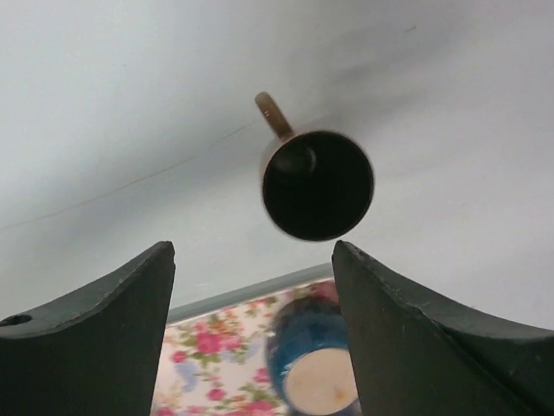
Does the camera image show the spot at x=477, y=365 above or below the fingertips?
below
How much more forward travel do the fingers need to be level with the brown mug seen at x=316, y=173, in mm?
124 mm
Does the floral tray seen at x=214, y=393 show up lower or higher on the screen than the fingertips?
lower
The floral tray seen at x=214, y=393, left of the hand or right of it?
left
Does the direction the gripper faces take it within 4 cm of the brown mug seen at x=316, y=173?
no
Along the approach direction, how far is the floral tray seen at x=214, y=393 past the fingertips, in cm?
0.7 cm
